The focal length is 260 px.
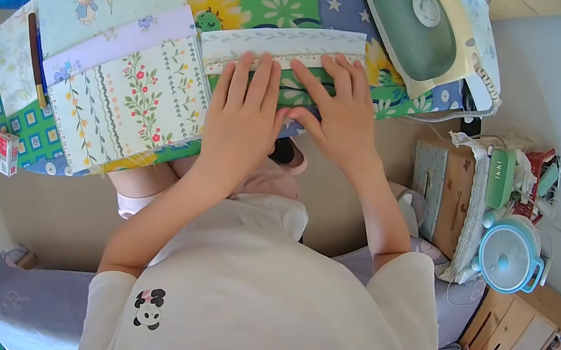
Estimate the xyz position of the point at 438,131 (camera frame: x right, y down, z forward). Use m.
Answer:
(0.545, -0.136, 0.769)

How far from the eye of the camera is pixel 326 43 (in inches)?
11.54

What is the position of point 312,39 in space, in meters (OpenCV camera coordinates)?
(0.044, -0.162, 0.286)

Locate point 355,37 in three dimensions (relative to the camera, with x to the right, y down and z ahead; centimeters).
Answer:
(10.2, -17.0, 28.9)

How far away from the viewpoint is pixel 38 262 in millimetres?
769

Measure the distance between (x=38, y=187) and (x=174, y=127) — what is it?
85.2 cm

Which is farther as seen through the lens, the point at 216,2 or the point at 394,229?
the point at 394,229

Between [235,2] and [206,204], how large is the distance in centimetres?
23.9

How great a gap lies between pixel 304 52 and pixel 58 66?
312 millimetres

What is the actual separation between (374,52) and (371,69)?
0.025 meters

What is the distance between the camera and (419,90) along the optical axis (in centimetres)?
28.7

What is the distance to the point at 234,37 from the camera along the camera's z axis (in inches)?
10.44

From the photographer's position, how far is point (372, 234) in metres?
0.386

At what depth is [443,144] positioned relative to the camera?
75.9cm

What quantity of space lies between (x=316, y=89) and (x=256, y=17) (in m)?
0.111

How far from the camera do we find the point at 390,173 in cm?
108.2

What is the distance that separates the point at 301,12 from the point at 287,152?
1.481 feet

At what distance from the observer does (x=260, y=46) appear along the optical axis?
0.279 m

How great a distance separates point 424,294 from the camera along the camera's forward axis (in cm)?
25.2
